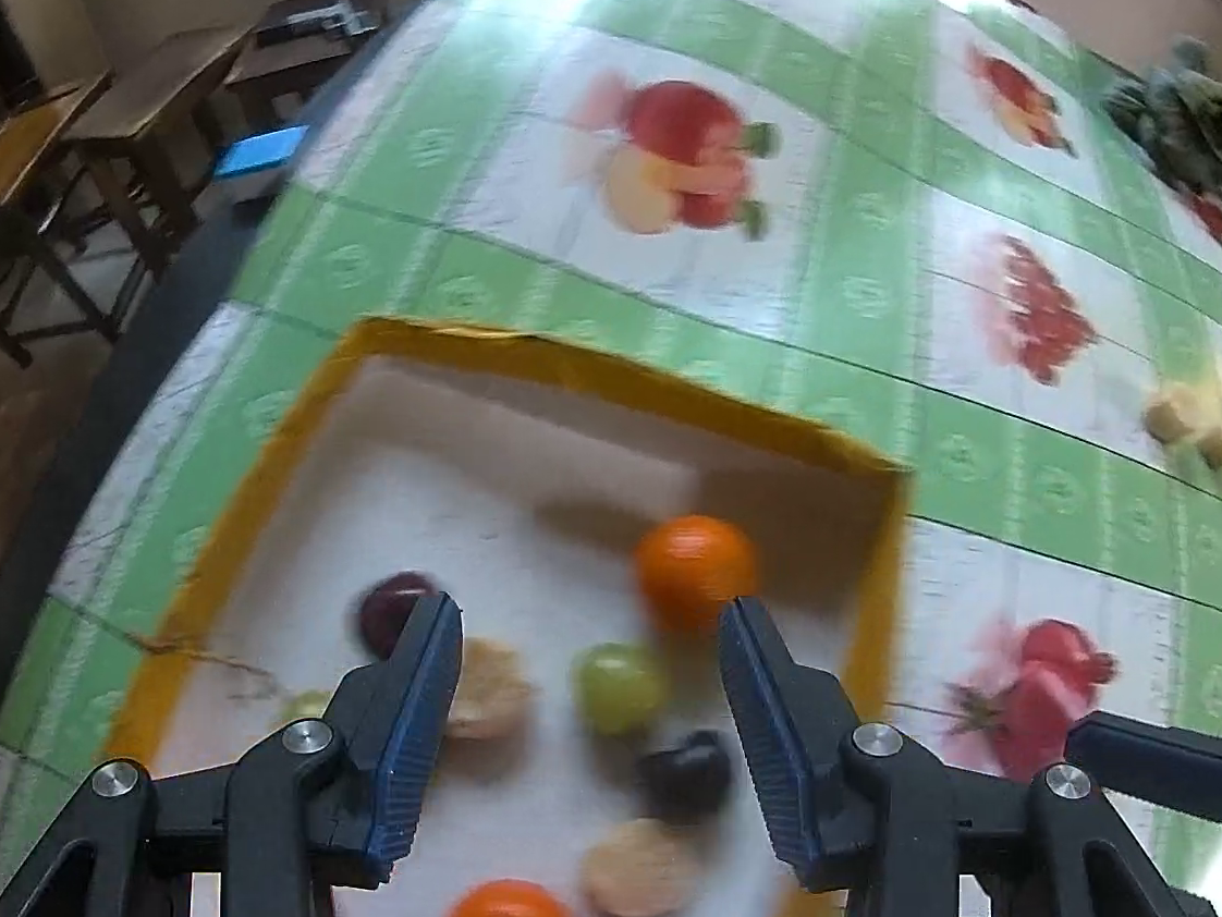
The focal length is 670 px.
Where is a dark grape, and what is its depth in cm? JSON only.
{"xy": [684, 772], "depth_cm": 16.5}
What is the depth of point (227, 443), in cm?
22.2
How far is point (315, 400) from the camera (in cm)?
20.5
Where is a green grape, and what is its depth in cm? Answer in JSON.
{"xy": [619, 685], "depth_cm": 17.7}
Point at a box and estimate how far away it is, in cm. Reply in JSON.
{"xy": [597, 364], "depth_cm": 19.7}
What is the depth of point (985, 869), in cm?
6.4
